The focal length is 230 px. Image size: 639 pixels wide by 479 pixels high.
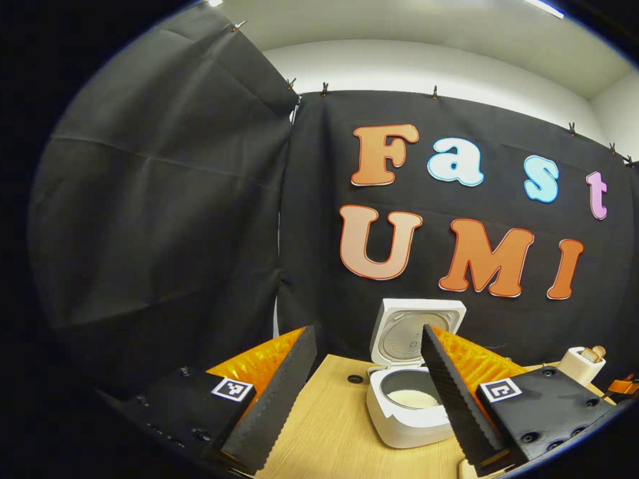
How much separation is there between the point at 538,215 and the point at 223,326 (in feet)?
4.27

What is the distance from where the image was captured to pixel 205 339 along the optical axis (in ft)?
2.09

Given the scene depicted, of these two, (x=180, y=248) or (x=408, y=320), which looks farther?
(x=180, y=248)

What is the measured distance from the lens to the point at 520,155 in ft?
2.00

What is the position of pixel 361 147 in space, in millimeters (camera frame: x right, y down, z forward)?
(165, -448, 894)

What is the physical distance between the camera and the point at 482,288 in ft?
2.24

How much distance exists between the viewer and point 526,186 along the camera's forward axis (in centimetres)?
60.6

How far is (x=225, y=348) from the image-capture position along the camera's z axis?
0.72 meters

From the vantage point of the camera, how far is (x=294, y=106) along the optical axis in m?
0.99

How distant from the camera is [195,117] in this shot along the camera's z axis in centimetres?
50.9

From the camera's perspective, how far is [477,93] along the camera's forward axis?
68.6 centimetres

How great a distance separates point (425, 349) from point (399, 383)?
549mm

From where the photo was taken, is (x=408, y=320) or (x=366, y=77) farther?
(x=366, y=77)

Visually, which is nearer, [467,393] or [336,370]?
[467,393]

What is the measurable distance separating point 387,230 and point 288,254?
0.46 metres

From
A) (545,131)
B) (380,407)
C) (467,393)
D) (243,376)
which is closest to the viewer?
(467,393)

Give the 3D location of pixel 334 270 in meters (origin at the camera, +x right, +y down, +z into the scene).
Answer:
(0.061, 0.149, 0.966)

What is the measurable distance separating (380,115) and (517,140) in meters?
0.64

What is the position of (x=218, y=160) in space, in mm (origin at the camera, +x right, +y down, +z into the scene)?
(-339, -282, 654)

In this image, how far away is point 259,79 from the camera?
2.249 ft

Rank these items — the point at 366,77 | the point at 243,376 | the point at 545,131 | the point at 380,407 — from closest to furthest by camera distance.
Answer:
the point at 243,376 → the point at 380,407 → the point at 545,131 → the point at 366,77

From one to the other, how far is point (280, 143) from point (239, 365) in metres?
1.03

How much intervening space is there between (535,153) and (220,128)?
4.057ft
